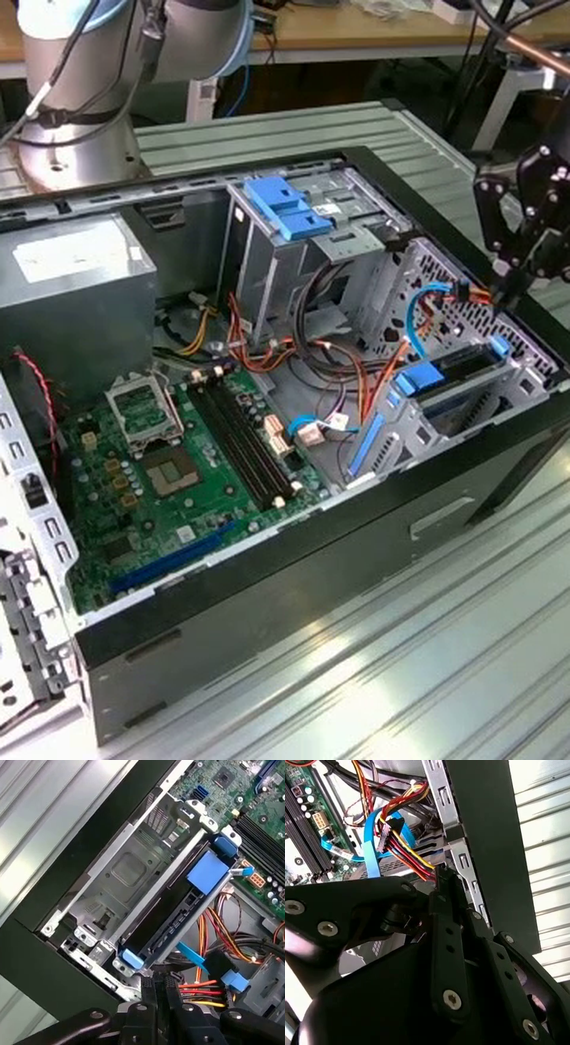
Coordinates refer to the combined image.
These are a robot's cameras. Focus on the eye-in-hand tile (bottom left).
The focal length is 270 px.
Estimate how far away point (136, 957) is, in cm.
19.0
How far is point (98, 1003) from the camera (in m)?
0.178
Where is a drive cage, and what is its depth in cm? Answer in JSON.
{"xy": [130, 875], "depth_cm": 34.7}
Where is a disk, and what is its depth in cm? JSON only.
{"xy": [164, 923], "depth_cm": 19.8}
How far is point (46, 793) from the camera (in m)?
0.346
